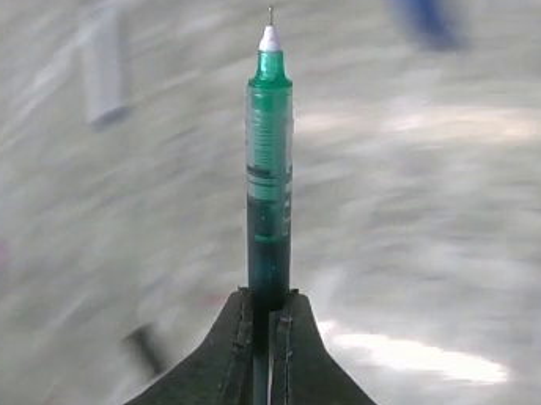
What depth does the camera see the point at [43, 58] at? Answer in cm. 45.7 centimeters.
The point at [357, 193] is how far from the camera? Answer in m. 0.306 meters.
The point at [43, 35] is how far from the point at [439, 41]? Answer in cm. 30.1 centimeters.
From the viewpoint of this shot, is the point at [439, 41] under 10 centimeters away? No.
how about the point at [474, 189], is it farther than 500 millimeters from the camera No.
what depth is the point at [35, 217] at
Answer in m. 0.456 meters.
